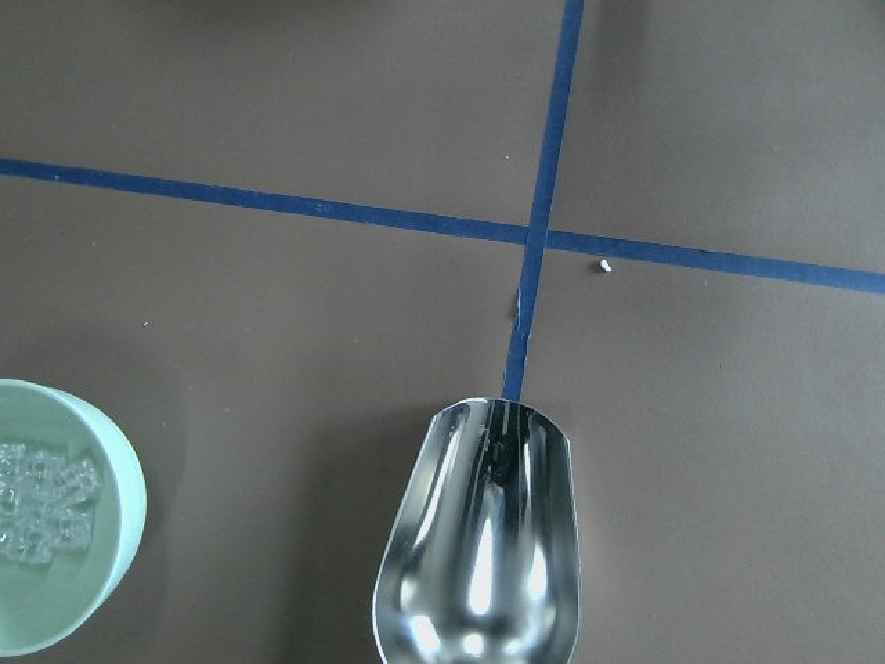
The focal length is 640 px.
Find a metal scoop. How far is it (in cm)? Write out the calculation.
Location: (477, 584)
Edges: (392, 531), (575, 531)
Apparent size = 575 - 392 = 183 px
Actual size ≈ 9.0 cm
Distance = focal length · actual size / apparent size = 640 · 9.0 / 183 = 31.5 cm
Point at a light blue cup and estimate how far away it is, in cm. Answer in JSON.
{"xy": [50, 601], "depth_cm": 34.9}
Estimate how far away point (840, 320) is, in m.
0.33
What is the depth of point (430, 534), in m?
0.32
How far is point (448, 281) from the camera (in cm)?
35.1
